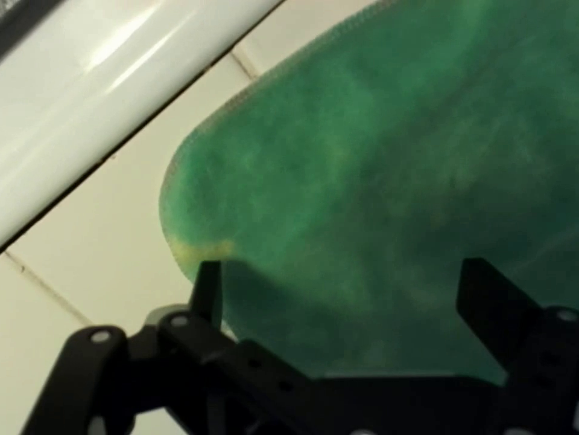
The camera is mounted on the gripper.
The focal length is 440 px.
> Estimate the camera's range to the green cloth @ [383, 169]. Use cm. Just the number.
16.3
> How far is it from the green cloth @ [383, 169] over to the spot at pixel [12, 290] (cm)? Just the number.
14.9
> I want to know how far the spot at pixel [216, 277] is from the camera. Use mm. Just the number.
140
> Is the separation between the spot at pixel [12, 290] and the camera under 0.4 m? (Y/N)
Y.
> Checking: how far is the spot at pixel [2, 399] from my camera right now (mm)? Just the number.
179
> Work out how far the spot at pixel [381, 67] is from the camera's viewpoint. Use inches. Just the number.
5.9
